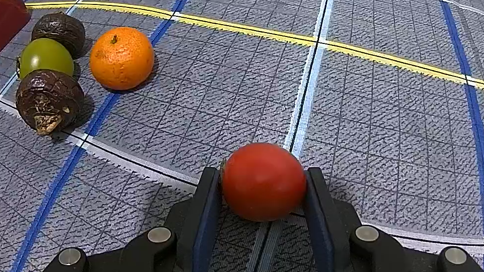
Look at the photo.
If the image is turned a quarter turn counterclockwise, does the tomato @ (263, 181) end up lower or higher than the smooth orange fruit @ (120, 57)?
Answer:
higher
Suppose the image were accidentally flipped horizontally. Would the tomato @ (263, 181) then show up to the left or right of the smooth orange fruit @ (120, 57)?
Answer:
left
